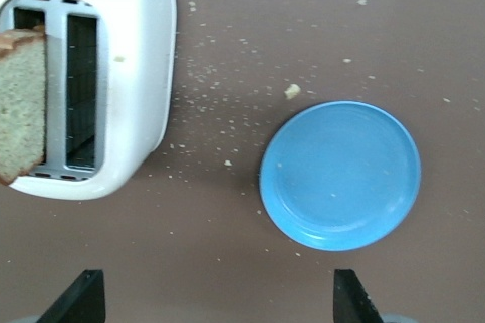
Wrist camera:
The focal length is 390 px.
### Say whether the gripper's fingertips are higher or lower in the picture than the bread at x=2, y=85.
lower

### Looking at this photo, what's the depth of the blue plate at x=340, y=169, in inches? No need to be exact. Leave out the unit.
20

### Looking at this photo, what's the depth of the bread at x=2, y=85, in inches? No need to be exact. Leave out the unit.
10

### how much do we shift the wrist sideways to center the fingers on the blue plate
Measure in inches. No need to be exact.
right: 5

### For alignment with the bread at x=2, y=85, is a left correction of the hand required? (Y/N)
Y

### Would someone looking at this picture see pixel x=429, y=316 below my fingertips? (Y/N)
Y

